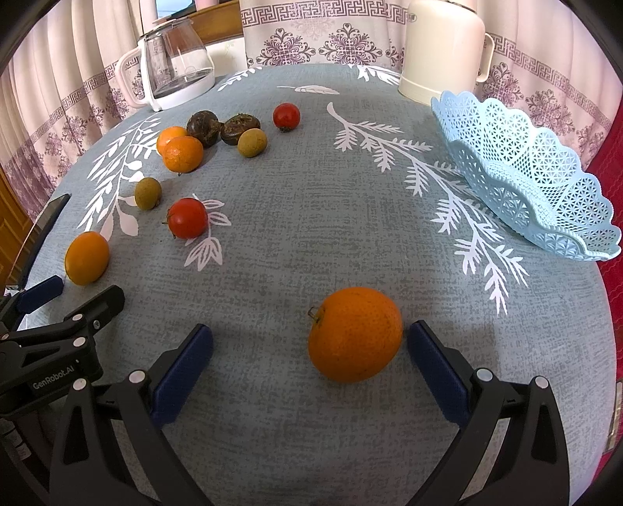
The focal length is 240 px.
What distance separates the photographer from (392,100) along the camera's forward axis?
0.267 metres

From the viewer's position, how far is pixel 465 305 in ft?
0.355

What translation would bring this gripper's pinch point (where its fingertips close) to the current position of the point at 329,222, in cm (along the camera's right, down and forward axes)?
(1.2, -5.7, 1.6)

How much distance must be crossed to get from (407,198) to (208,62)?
2.207 feet

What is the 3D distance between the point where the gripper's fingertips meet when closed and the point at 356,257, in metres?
0.043

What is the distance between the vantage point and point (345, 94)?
0.888 ft

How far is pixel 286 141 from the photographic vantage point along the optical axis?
20.6cm

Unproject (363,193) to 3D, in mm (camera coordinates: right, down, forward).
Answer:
(37, -44, 159)

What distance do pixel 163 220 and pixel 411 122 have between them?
0.886 feet

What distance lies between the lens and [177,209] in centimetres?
13.4

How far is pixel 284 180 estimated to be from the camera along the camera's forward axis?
0.173 meters

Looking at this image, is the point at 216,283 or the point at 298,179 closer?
the point at 216,283

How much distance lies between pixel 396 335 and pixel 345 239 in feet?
0.227

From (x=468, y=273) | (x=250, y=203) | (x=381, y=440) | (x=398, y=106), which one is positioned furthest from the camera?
(x=398, y=106)

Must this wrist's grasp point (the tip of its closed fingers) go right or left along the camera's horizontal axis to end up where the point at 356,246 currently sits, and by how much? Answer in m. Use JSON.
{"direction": "right", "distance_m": 0.026}

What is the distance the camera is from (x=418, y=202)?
0.500 ft

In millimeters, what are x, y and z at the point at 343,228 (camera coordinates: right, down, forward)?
(21, -17, 143)

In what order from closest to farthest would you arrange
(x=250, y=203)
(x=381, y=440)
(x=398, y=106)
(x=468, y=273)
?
(x=381, y=440) < (x=468, y=273) < (x=250, y=203) < (x=398, y=106)

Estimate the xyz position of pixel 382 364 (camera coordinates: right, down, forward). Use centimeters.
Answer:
(2.7, 4.0, 8.0)

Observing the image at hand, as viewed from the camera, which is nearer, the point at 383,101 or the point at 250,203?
the point at 250,203

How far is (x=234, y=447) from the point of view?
75mm

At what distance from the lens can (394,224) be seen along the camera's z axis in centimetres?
14.2

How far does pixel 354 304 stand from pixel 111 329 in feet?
0.486

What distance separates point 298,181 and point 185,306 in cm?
11.5

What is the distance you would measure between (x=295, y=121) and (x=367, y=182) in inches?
4.32

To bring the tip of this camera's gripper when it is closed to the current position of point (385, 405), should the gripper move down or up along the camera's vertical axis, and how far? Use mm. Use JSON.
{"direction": "down", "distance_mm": 28}

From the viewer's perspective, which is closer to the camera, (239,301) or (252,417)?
(252,417)
